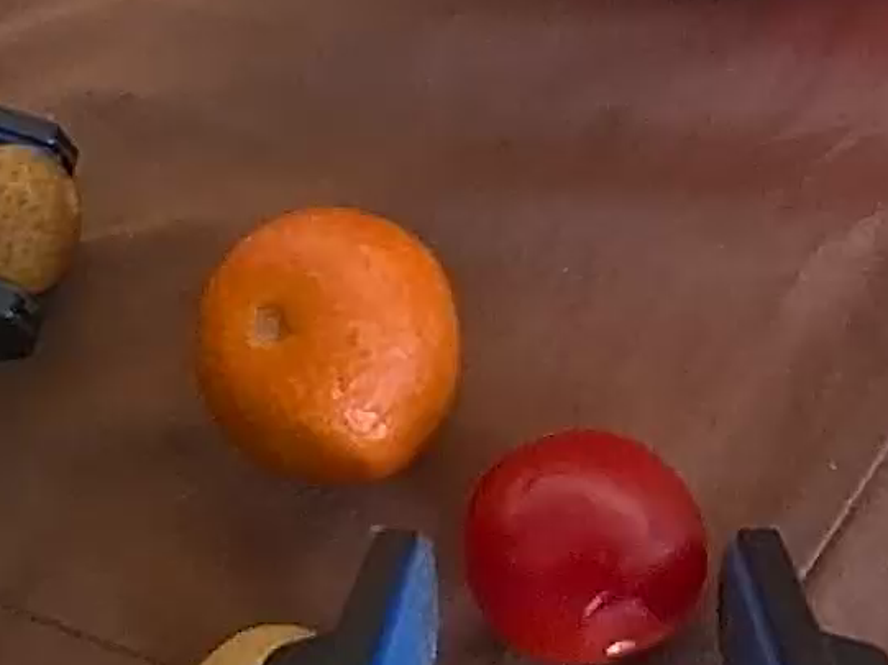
<question>Set the gripper width for the red fruit: how wide is it, in centimeters? Answer in a sentence.</question>
<answer>I'd say 3.1 centimetres.</answer>
<question>Find the distance between the red fruit and the camera. I need it in centimeters. Tell me briefly.</question>
<answer>Somewhere near 11.9 centimetres.</answer>
